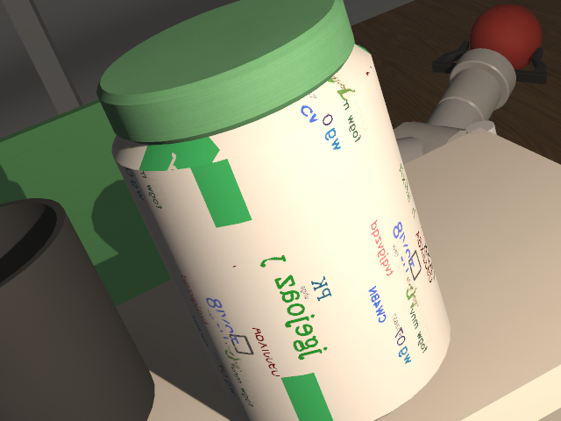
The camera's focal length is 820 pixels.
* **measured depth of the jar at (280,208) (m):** 0.22
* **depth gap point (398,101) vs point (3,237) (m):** 3.45
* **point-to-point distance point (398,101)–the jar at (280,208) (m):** 3.63
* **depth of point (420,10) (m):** 4.82
